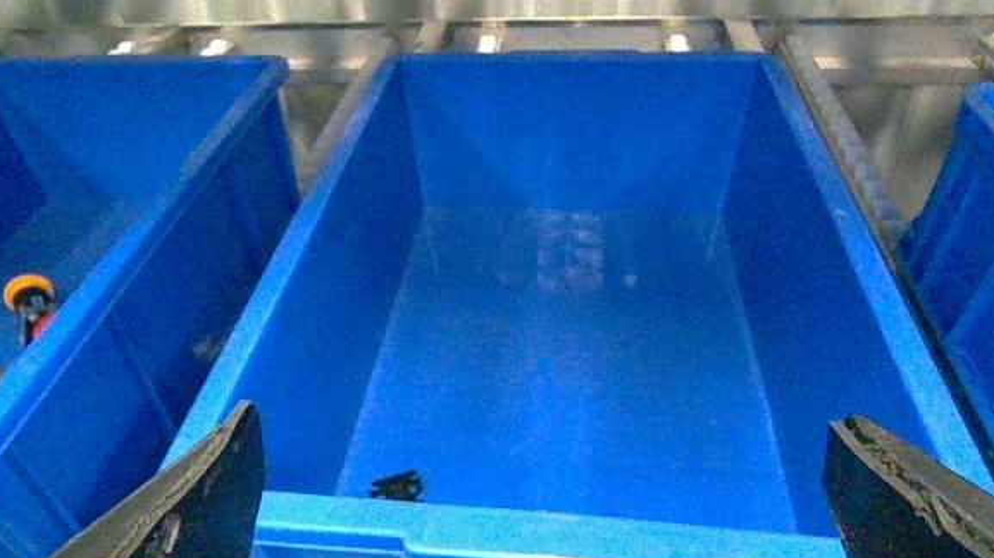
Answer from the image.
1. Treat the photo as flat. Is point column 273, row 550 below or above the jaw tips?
below
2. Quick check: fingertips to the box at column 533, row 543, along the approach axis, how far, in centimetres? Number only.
10.3
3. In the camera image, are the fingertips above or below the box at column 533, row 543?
above
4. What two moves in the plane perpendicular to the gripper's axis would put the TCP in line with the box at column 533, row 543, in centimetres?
right: 1.1, down: 15.0
